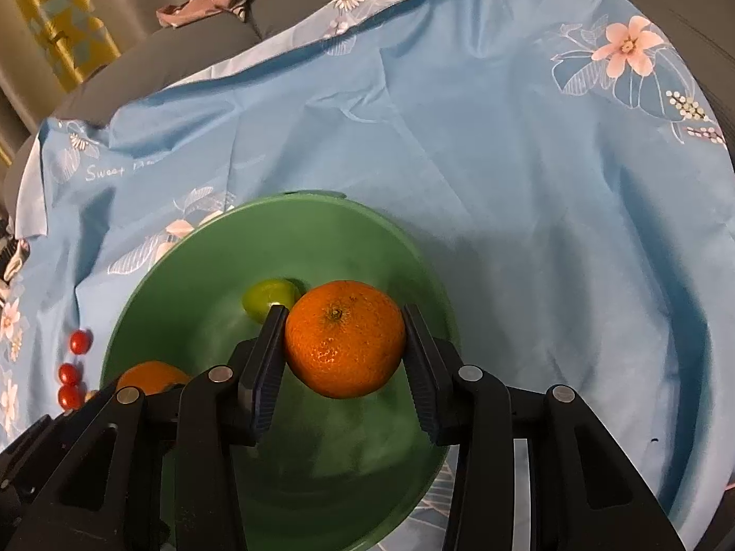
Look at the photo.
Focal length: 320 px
Operator: The blue cloth at (x=575, y=203) would fall on which page of a book spread, left or right, if the image is printed mirrored?
Robot: left
Operator: Switching sharp focus from the green fruit at (x=275, y=290) to the small orange at (x=345, y=328), should the focus distance move nearer or farther?
Robot: nearer
